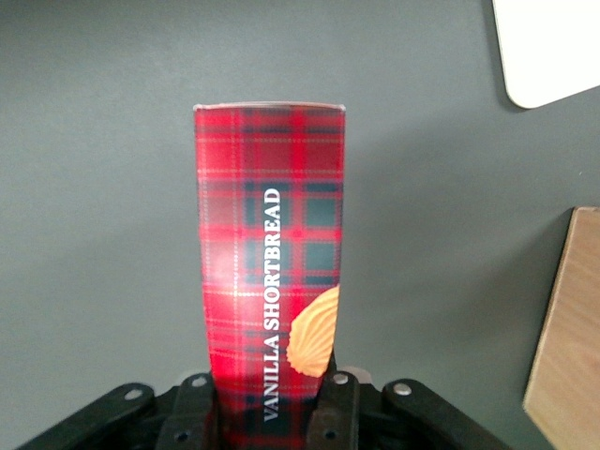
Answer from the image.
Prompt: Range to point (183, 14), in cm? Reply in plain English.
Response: The distance from the camera to point (183, 14) is 41.8 cm.

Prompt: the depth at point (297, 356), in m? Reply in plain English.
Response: The camera is separated from point (297, 356) by 0.109 m.

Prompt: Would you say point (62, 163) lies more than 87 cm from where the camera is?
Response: No

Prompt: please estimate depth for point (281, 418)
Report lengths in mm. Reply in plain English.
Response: From the viewpoint of this photo, point (281, 418) is 112 mm away.

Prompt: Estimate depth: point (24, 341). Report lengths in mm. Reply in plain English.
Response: Seen from the camera, point (24, 341) lies at a depth of 543 mm.

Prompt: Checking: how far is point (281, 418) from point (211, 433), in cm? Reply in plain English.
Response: The straight-line distance between point (281, 418) and point (211, 433) is 2.8 cm.

